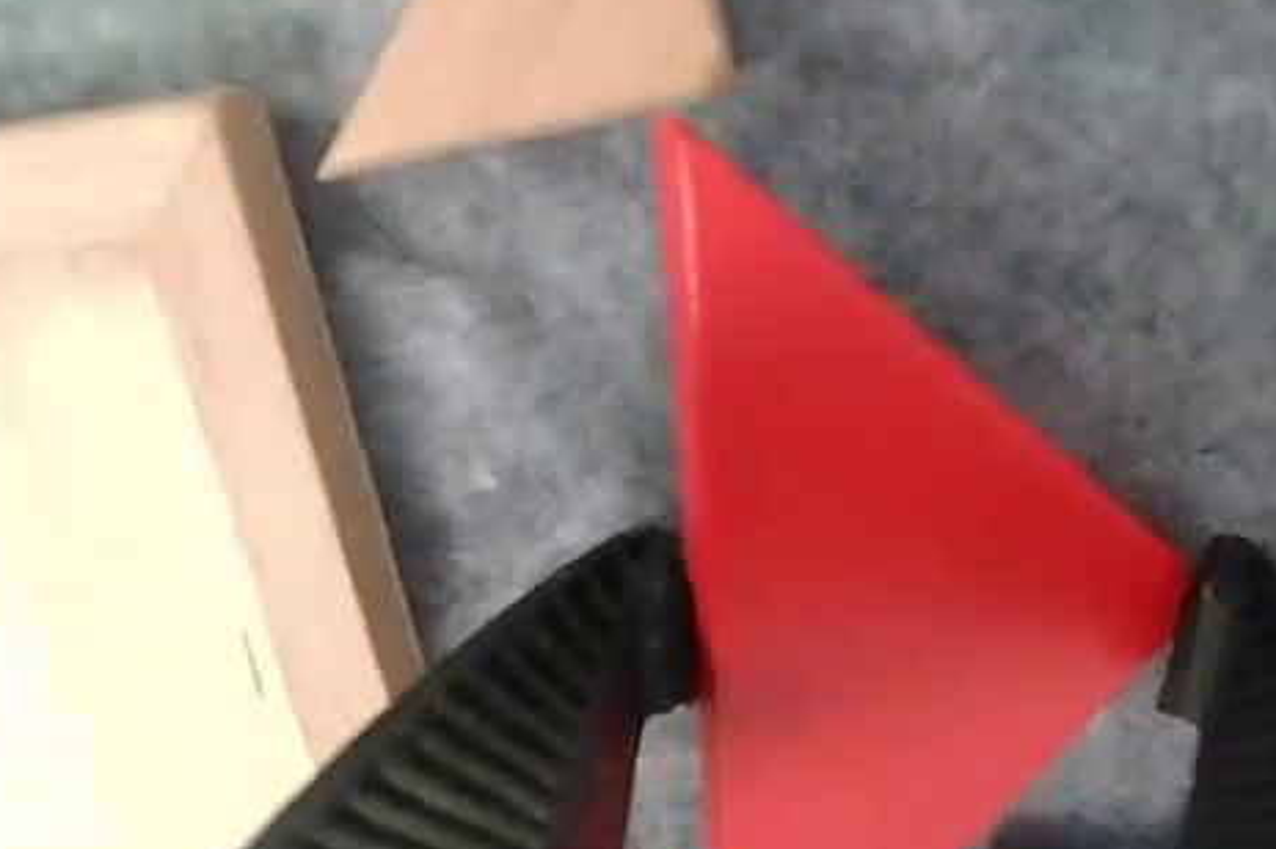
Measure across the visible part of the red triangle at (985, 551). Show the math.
Real size ≈ 4.1 cm
Opposite edges: (689, 573), (1159, 539)
Size in pixels = √((1159 − 689)² + (573 − 539)²) = 471 px
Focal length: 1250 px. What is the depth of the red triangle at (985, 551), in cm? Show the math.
Distance from the camera = focal length × real size / size in pixels = 1250 × 4.1 / 471 = 10.9 cm
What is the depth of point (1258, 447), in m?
0.114
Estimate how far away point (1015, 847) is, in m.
0.132
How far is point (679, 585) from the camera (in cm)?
11.0
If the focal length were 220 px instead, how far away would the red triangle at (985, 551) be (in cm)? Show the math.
Distance from the camera = focal length × real size / size in pixels = 220 × 4.1 / 471 = 1.9 cm
